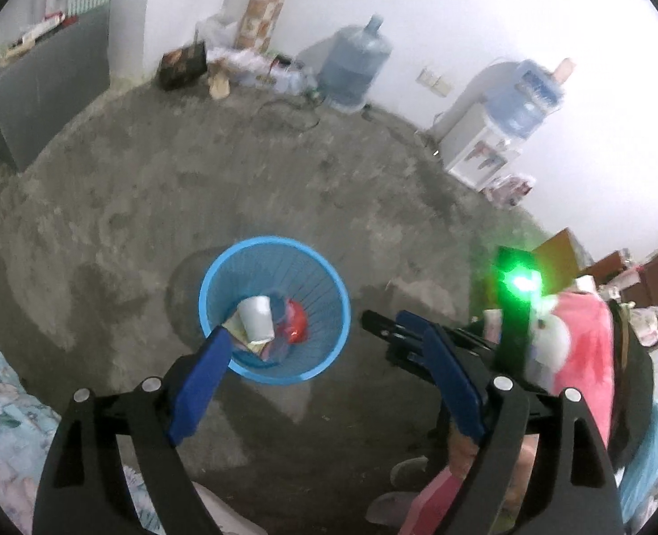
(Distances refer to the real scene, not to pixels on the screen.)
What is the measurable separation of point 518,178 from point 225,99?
1564 millimetres

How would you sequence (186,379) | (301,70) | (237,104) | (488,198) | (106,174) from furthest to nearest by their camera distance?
(488,198), (301,70), (237,104), (106,174), (186,379)

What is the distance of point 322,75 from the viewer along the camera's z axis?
1067 mm

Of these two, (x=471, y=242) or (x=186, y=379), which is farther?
(x=471, y=242)

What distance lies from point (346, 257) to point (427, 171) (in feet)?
2.27

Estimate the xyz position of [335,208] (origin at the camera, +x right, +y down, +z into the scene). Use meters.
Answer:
(0.022, -0.186, 0.852)

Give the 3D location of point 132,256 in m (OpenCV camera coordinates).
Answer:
(-0.488, -0.024, 0.556)

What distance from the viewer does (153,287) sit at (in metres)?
0.55

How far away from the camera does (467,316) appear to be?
34.61 inches

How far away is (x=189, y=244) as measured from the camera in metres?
0.63

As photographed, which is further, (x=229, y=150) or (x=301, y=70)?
(x=301, y=70)

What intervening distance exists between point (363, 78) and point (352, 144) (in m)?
0.35

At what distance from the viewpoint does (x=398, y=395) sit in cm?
66.5

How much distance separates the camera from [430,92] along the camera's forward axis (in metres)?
1.15

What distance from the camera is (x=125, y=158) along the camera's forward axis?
2.096ft

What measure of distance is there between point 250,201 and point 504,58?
4.423 ft

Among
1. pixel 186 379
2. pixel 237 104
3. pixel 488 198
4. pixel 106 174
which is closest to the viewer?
pixel 186 379

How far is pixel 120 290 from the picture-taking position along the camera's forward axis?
0.51m

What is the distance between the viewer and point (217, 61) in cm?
82.3

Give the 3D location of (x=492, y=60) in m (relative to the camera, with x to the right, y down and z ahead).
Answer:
(0.799, -0.990, 0.867)

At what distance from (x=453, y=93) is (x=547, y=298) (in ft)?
4.10

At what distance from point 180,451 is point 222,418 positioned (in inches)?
5.14

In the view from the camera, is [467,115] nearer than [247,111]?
No
